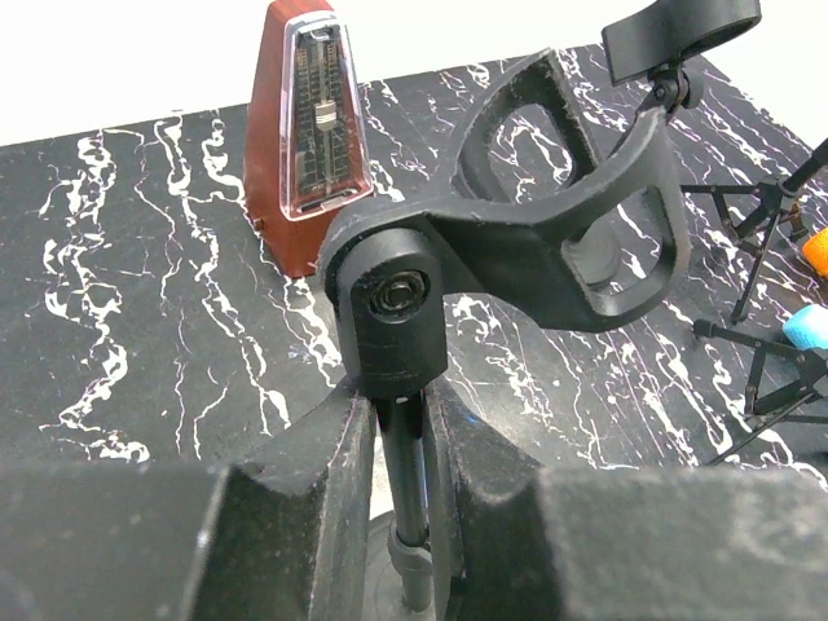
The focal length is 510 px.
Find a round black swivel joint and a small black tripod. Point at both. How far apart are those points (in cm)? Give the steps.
Round black swivel joint: at (390, 281), depth ≈ 9.3 cm
Small black tripod: at (778, 193), depth ≈ 46.9 cm
Offset in the image plane ≈ 36.9 cm
Depth offset = 46.9 − 9.3 = 37.6 cm
Distance = √(offset in the image plane² + depth offset²) = √(36.9² + 37.6²) = 52.7 cm
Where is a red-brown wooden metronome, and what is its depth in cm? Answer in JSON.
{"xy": [305, 154], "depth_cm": 36.7}
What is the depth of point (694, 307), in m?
0.493
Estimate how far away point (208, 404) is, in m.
0.374
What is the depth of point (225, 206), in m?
0.472
